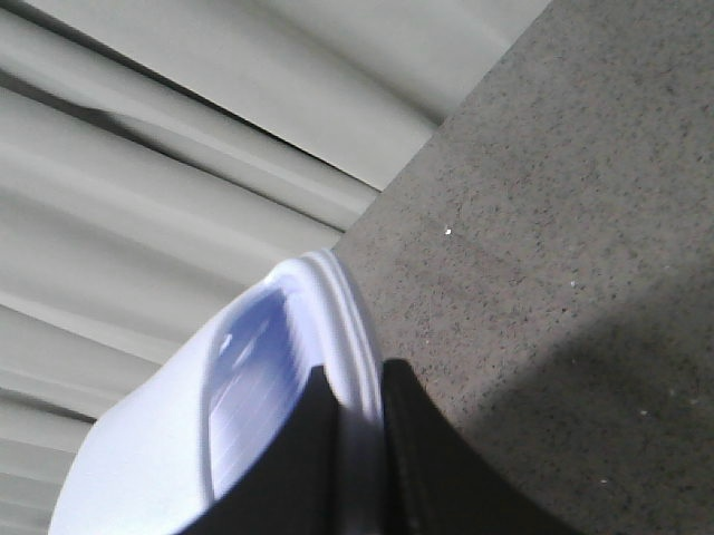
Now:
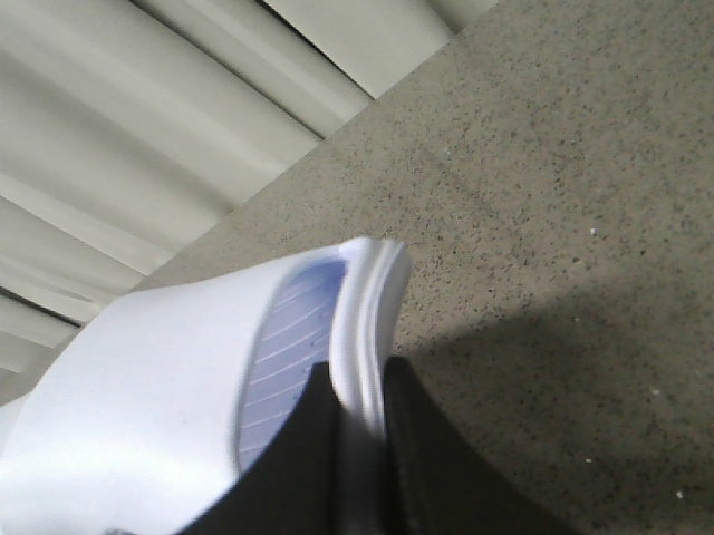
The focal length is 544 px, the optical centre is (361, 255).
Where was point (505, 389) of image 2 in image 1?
[529, 432]
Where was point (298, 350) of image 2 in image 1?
hidden
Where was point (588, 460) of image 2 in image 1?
[603, 481]
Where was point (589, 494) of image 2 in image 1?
[608, 509]
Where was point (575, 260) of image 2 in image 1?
[564, 310]
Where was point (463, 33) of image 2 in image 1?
[444, 126]
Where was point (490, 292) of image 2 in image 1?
[502, 349]
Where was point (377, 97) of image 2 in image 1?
[383, 189]
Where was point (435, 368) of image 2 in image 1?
[470, 424]
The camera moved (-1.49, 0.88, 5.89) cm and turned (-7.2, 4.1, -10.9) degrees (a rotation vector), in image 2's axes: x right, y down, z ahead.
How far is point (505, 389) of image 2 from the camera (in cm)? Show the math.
In image 1: (529, 432)
Lens distortion: small
Without the rotation = (529, 432) rotated by (7.2, -4.1, 10.9) degrees = (454, 380)
Parallax in x = 454 - 505 = -51 px
Pixels from centre = 454 - 361 = 93 px
Depth = (focal length * move right - pixels from centre * move ahead) / parallax = (544 * (-1.49) - 93 * 5.89) / (-51) = (-810.56 - 547.77) / (-51) = -1358.33 / (-51) = 26.6 cm
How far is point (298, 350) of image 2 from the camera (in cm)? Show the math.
In image 1: hidden, so can't triangulate
Depth ≈ 16.1 cm
